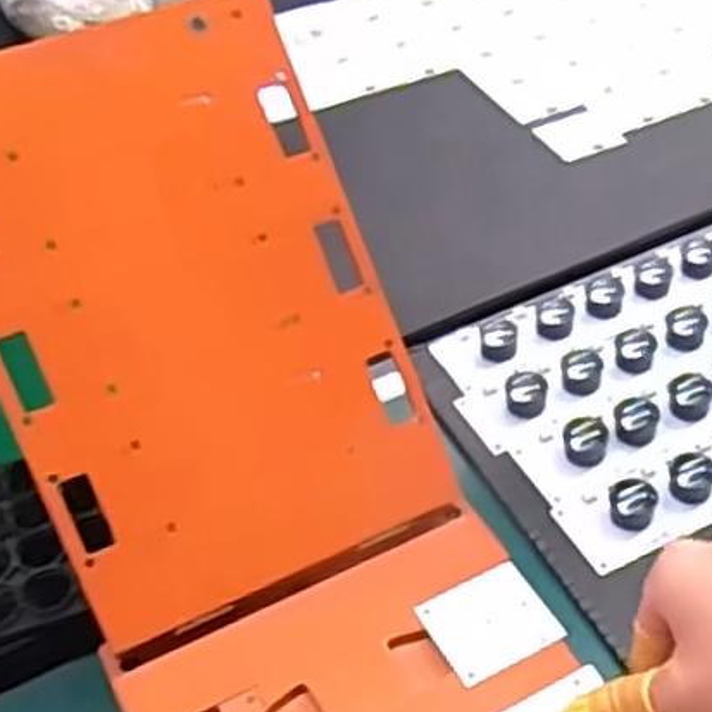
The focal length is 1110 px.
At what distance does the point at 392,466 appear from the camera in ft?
1.566

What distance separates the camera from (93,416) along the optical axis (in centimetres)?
44.5

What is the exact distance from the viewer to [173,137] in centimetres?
46.5

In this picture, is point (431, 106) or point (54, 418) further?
point (431, 106)

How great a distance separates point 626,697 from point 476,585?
0.092m

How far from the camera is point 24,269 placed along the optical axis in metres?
0.442

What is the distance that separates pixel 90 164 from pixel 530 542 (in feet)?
0.824

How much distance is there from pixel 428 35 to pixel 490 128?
0.130m

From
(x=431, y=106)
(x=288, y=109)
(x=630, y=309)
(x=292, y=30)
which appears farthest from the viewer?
(x=292, y=30)

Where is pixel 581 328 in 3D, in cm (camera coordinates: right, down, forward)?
(12.4, -1.5, 60.9)

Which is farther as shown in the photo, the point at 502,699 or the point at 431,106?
the point at 431,106

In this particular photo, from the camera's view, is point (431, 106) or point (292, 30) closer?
point (431, 106)

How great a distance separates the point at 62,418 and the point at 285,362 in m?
0.091

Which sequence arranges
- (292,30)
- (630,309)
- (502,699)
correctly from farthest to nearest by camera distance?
(292,30) > (630,309) > (502,699)

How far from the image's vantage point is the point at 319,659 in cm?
44.2

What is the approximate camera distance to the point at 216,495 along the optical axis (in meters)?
0.457

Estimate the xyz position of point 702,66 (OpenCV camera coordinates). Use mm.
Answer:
(248, -206, 804)

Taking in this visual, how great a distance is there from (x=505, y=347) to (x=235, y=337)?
18.6 centimetres

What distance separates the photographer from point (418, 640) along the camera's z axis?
1.459ft

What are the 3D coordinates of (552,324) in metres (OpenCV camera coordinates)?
(0.107, -0.017, 0.607)

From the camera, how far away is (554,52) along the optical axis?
31.63 inches

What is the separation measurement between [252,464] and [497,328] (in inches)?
7.64

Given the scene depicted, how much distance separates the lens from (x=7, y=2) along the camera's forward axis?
89.0cm
